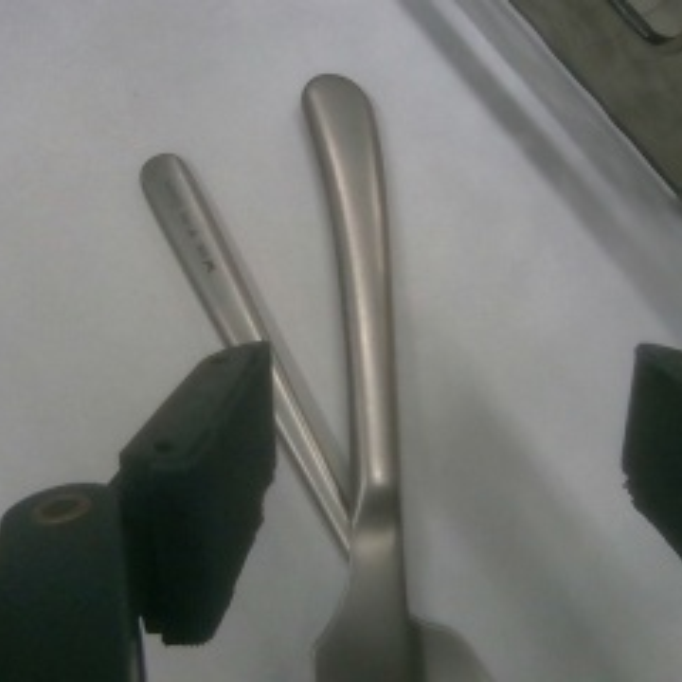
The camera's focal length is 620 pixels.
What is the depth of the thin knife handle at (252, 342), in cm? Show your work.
Actual span: about 10.8 cm
Edges: (154, 157), (348, 524)
Span in pixels = sqrt((348 - 154)^2 + (524 - 157)^2) = 415 px
Distance = focal length * actual span / span in pixels = 620 * 10.8 / 415 = 16.1 cm
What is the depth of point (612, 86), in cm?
15.3
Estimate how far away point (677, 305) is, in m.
0.152
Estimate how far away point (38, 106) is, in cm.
17.1
